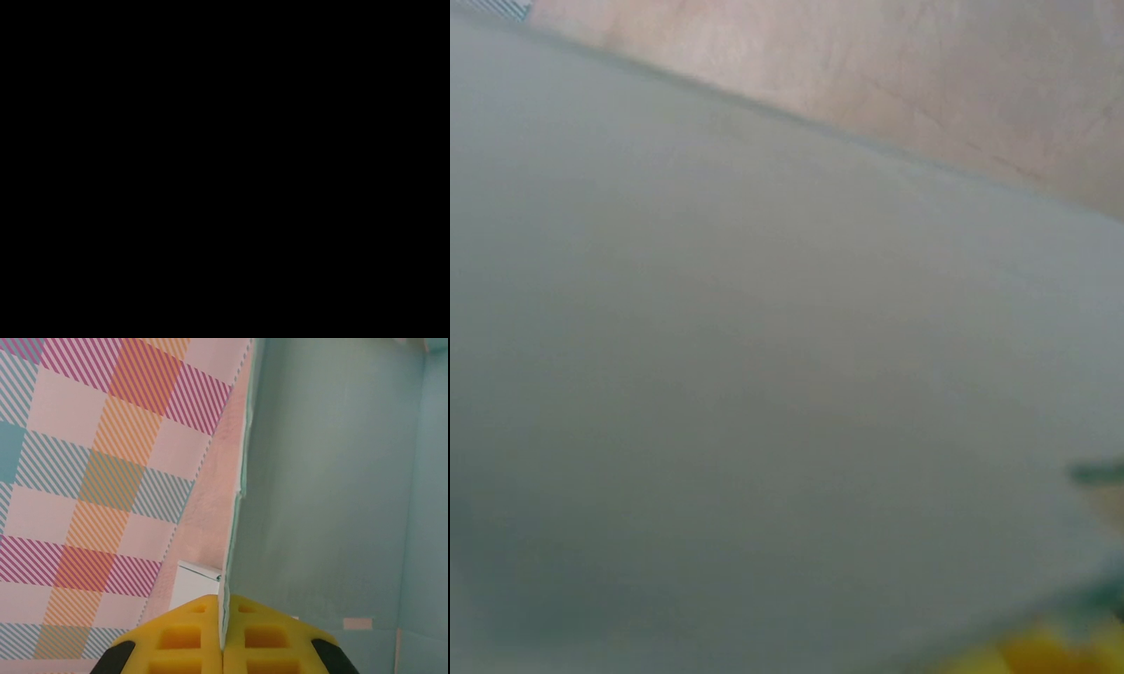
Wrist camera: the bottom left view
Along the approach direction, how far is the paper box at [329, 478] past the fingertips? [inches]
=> ~2.1 in
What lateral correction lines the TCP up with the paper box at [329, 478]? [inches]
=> 2.0 in to the right
